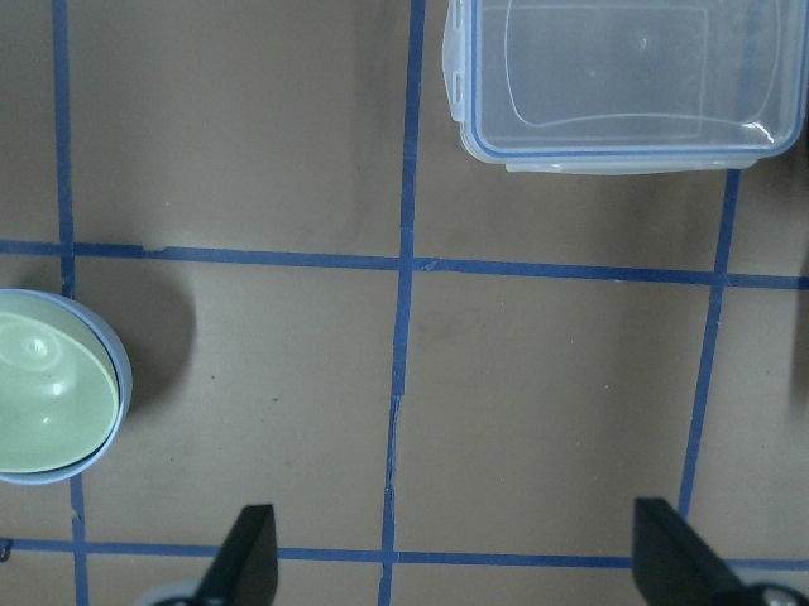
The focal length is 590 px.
[request] For alignment with the green bowl at [60, 403], is a left correction of the hand required?
[reply] Yep
[request] Looking down the gripper's axis, how far ahead of the tips is the green bowl at [60, 403], in centimeters? A rough figure will do.
[reply] 26 cm
